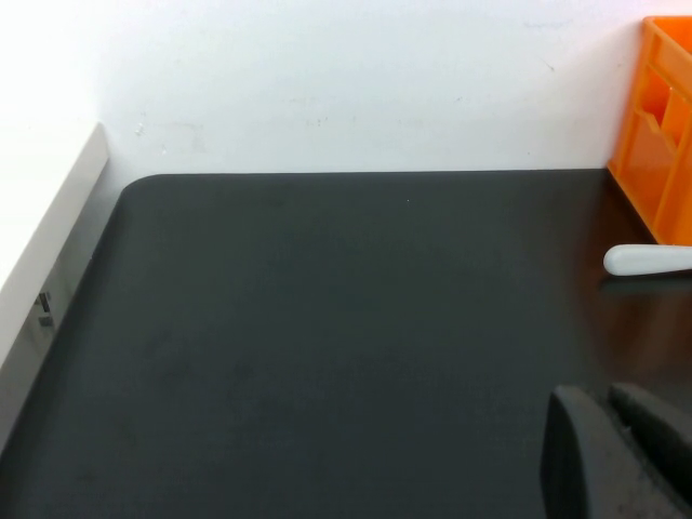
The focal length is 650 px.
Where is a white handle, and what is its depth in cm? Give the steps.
Pixel: (625, 260)
Edges: (647, 244), (647, 274)
Span in pixels = 274 - 244 = 30 px
Actual span: about 2.0 cm
Depth = focal length * actual span / span in pixels = 650 * 2.0 / 30 = 43.3 cm
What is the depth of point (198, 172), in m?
0.574
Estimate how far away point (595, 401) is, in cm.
10.2
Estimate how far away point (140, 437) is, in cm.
35.0
